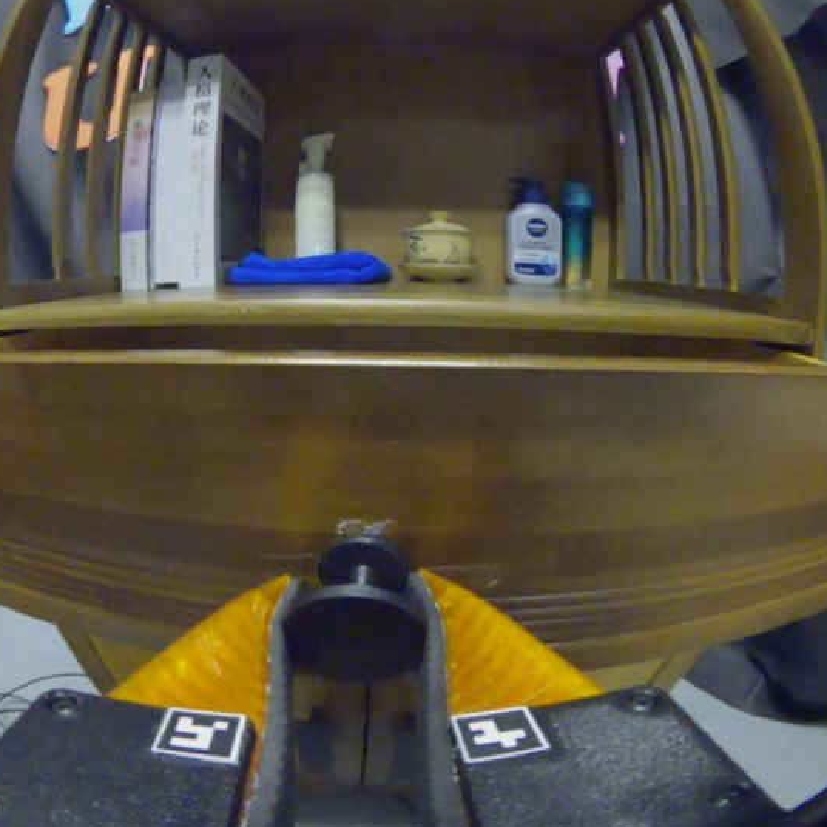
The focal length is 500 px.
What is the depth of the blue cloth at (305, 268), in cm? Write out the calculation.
Real span ≈ 14.0 cm
Edge pixels: (233, 269), (387, 267)
Apparent span = √((387 - 233)² + (269 - 267)²) = 154 px
Depth = focal length · real span / apparent span = 500 · 14.0 / 154 = 45.5 cm
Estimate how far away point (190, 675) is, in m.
0.082
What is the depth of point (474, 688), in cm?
7.9
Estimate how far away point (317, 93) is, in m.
0.504
